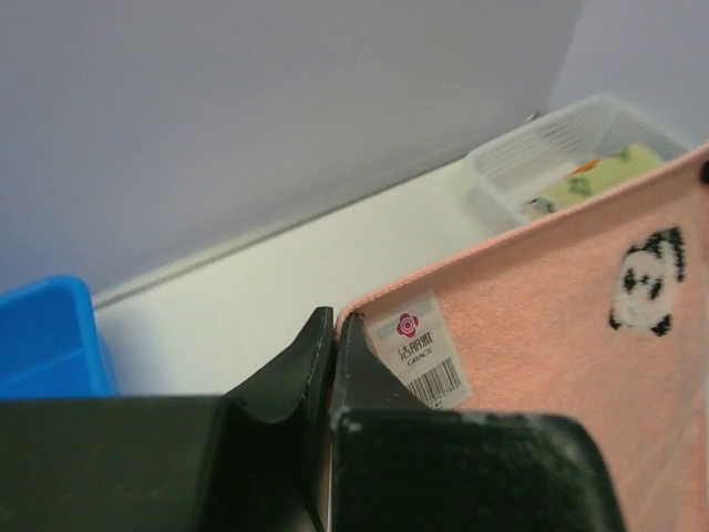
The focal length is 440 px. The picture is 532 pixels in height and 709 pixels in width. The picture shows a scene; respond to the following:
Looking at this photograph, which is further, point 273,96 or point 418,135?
point 418,135

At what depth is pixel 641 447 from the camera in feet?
0.75

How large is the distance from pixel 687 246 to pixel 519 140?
1.797 feet

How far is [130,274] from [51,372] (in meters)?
0.17

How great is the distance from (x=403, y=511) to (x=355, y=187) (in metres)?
0.78

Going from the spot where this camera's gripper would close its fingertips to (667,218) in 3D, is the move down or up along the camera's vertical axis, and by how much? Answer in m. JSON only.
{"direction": "up", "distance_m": 0.044}

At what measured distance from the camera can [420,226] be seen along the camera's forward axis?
0.73m

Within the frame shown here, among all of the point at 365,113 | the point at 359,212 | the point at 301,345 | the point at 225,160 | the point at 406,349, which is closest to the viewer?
the point at 301,345

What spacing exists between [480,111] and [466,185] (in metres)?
0.15

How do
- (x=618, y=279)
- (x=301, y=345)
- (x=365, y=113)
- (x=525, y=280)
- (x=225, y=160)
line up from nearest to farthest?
(x=301, y=345), (x=525, y=280), (x=618, y=279), (x=225, y=160), (x=365, y=113)

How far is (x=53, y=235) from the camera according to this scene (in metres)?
0.56

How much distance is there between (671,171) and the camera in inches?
8.19

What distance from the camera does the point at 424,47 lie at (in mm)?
635

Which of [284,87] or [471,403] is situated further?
[284,87]

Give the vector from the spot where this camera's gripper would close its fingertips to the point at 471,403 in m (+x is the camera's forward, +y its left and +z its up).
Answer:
(0.026, -0.053, -0.037)

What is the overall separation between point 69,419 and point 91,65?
1.727 ft

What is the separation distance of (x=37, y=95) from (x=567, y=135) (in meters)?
0.80

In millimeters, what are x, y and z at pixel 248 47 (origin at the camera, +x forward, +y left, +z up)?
(506, 121, 262)

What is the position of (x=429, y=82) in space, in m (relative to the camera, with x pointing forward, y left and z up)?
(0.693, -0.123, 0.301)

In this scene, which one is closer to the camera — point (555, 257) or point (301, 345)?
point (301, 345)

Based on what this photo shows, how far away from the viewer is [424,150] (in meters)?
0.81

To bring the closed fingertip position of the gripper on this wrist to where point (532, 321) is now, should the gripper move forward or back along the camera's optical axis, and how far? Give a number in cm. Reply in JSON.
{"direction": "forward", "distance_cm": 4.0}

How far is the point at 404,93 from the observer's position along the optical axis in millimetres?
683

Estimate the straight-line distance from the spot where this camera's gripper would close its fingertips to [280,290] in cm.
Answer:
52.4

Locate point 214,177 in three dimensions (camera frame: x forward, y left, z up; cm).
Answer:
(62.2, 19.7, 13.3)

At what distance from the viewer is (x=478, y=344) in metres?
0.18

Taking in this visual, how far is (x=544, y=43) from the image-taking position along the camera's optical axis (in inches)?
30.02
